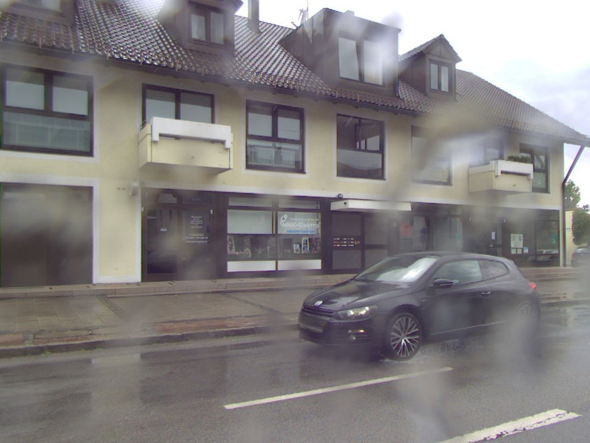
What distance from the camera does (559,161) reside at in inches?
929

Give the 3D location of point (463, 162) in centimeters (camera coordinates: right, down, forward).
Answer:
(711, -237, 2026)

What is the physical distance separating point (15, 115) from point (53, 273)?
4019 millimetres

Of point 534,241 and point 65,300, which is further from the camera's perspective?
point 534,241

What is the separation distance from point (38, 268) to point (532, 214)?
22240 millimetres

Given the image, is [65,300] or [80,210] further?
[80,210]

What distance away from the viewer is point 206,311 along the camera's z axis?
9.82 m

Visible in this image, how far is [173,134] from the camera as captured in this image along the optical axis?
43.2 ft

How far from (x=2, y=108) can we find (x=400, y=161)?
43.2 feet

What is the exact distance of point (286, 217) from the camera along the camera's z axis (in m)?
16.4

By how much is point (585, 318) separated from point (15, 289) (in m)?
12.1

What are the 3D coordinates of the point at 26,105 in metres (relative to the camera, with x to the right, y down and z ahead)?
(-7.05, -2.94, 12.66)

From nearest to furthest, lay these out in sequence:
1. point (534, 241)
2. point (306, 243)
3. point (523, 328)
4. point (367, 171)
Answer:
1. point (523, 328)
2. point (306, 243)
3. point (367, 171)
4. point (534, 241)

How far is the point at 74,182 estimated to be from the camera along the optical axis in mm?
13008

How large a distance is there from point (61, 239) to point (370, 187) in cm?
1050

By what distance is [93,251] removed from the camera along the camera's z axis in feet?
43.0

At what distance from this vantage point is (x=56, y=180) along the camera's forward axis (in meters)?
12.8

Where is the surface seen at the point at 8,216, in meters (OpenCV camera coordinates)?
(-7.35, -0.11, 12.26)

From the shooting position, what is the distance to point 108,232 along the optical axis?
13.3 metres

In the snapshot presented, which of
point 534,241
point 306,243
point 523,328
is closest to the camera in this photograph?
point 523,328

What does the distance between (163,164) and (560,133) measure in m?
18.2

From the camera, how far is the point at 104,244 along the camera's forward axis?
13269 mm

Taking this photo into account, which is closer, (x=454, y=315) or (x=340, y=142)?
(x=454, y=315)
